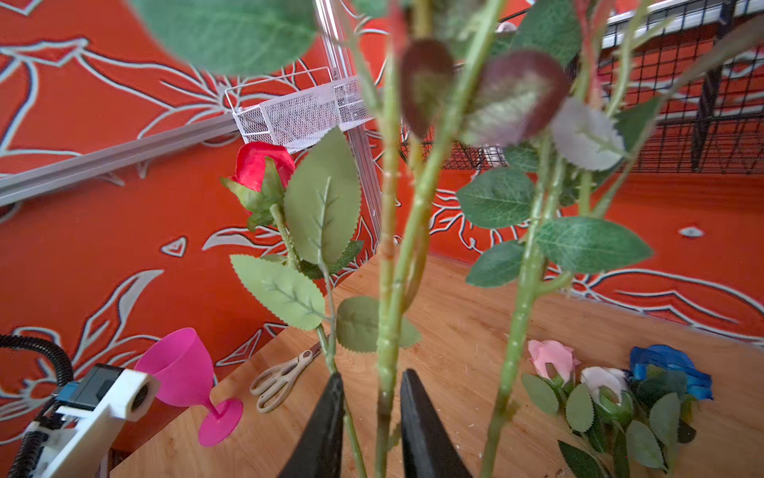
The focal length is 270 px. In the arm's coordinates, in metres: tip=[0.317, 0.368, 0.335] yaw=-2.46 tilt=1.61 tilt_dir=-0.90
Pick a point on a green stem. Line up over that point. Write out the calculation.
Green stem: at (386, 290)
Where the gripper would land: (374, 394)
Offset right in the picture ≈ 0.014 m
Offset up in the picture ≈ 0.003 m
Picture right, in the arm's axes = (cos(yaw), sin(yaw)) = (cos(-2.46), sin(-2.46)) = (-0.777, -0.630)
Picture up, in the arm's axes = (-sin(yaw), cos(yaw)) = (0.630, -0.777)
Move = offset right × picture right + offset up × picture up = 0.014 × (-0.777, -0.630) + 0.003 × (0.630, -0.777) = (-0.009, -0.011) m
Goal = tip + move = (0.317, 0.368) + (-0.009, -0.011) = (0.308, 0.357) m
Distance to move = √((-0.009)² + (-0.011)²) = 0.014 m
Lined up to begin with (within 0.02 m)? 0.014 < 0.02, so yes
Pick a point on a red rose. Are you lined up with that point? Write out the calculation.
Red rose: at (263, 163)
Where the gripper would land: (374, 394)
Offset right in the picture ≈ -0.069 m
Offset up in the picture ≈ 0.148 m
Picture right, in the arm's axes = (cos(yaw), sin(yaw)) = (cos(-2.46), sin(-2.46)) = (-0.777, -0.630)
Picture up, in the arm's axes = (-sin(yaw), cos(yaw)) = (0.630, -0.777)
Move = offset right × picture right + offset up × picture up = -0.069 × (-0.777, -0.630) + 0.148 × (0.630, -0.777) = (0.147, -0.072) m
Goal = tip + move = (0.317, 0.368) + (0.147, -0.072) = (0.464, 0.296) m
Distance to move = √(0.147² + (-0.072)²) = 0.164 m
Lined up (within 0.02 m)? 0.164 ≥ 0.02, so no
